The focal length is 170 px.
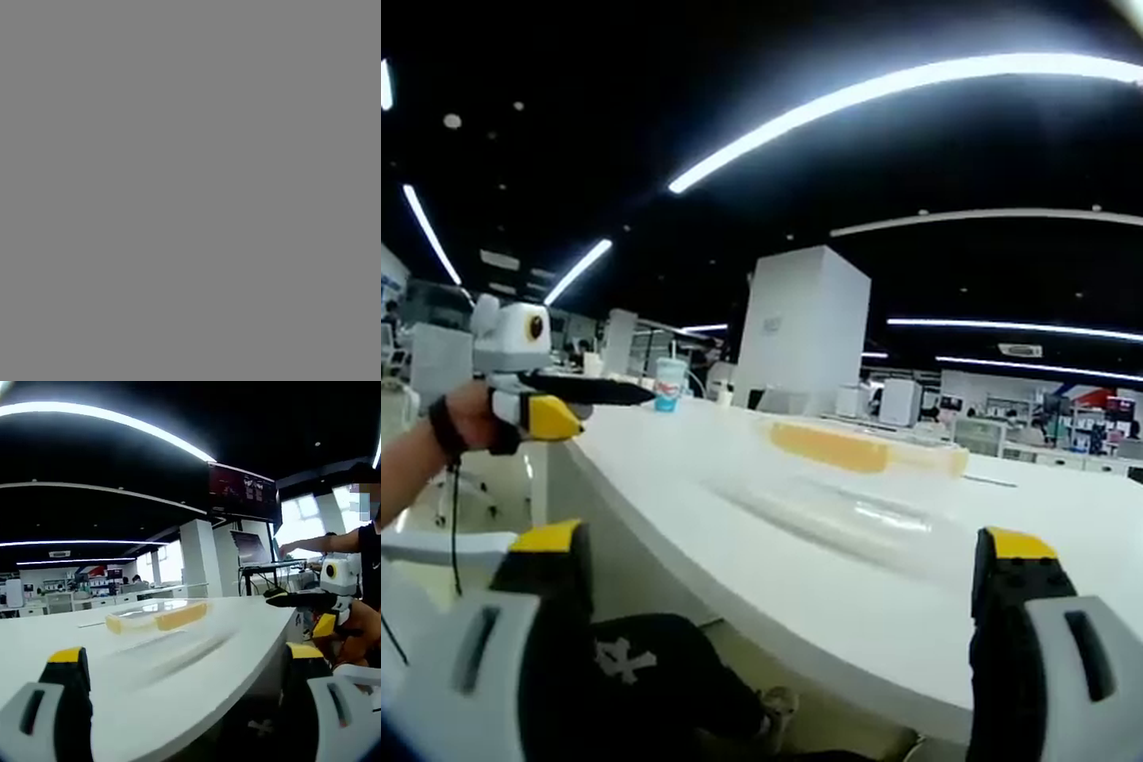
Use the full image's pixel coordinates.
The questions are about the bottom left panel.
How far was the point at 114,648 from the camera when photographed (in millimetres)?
310

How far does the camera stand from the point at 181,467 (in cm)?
265.9

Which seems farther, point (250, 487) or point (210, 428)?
point (210, 428)

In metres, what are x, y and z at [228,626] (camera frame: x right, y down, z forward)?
(0.095, 0.135, 0.388)

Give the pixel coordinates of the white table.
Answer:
[19, 651]

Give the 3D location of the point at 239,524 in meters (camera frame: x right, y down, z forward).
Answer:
(0.339, -0.324, 1.090)

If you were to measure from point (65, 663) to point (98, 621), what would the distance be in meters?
0.637

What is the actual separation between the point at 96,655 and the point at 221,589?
498.0cm

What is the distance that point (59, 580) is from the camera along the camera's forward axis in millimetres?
5040

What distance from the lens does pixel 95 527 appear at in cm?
411.5

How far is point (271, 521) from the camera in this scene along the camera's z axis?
3.566 feet

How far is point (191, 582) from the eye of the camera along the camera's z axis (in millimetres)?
4782

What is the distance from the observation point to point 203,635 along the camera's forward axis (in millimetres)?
355

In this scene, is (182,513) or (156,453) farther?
(182,513)

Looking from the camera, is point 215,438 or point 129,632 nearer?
point 129,632

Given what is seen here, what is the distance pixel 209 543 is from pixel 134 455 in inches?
129.47

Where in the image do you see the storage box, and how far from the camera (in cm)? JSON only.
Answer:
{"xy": [146, 617], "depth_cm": 23.0}

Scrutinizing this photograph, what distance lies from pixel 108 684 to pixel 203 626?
295mm

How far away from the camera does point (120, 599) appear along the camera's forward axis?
100.05 inches
